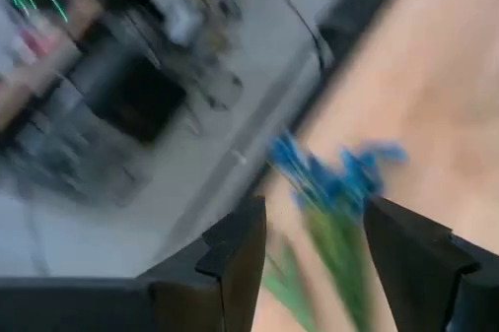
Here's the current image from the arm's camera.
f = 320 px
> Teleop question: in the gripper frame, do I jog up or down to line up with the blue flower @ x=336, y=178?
down
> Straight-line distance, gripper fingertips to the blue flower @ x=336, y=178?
204 millimeters
